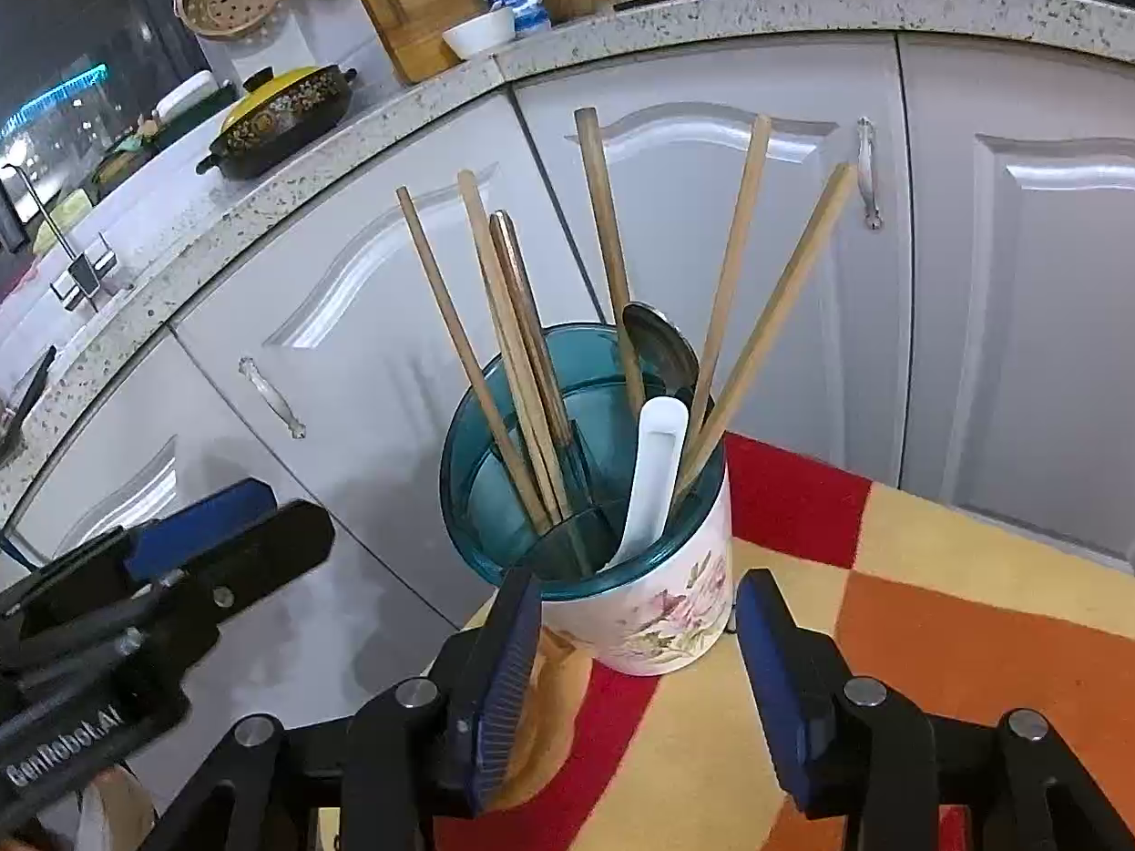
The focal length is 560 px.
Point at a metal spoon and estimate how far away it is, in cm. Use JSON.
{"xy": [657, 337], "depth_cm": 21.7}
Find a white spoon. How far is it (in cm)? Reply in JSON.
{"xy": [661, 419], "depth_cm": 16.8}
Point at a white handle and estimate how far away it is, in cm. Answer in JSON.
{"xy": [271, 394], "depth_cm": 45.7}
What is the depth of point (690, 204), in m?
0.575
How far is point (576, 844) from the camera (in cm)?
22.1
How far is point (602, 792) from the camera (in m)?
0.238
